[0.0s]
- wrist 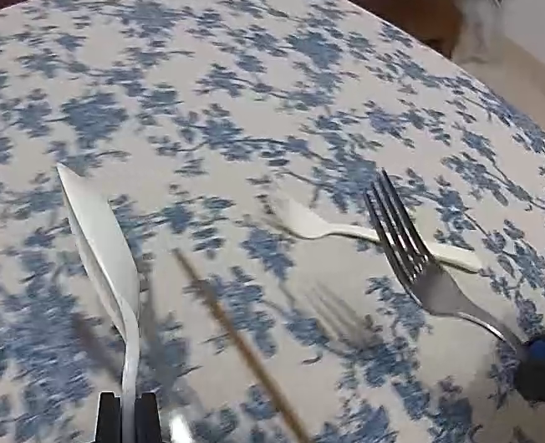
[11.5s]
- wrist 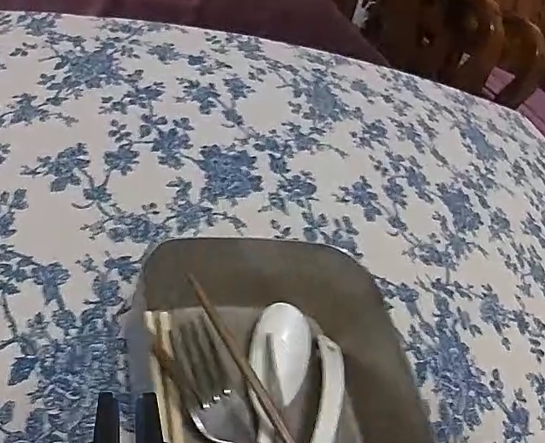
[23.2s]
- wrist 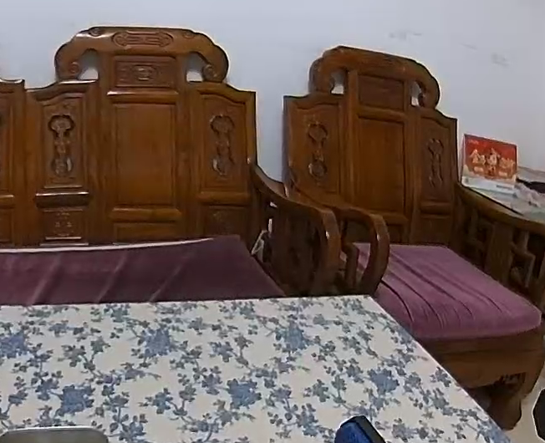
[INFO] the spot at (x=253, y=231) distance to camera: 159 centimeters
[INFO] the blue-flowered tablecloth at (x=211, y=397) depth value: 67 centimeters
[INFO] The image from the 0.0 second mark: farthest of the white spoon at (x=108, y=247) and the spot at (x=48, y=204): the spot at (x=48, y=204)
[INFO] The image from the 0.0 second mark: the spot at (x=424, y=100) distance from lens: 45 centimeters
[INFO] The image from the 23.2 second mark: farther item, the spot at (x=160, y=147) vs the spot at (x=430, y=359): the spot at (x=160, y=147)
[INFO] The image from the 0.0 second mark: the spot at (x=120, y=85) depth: 41 centimeters
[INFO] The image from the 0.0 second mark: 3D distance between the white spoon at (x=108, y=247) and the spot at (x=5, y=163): 22 centimeters
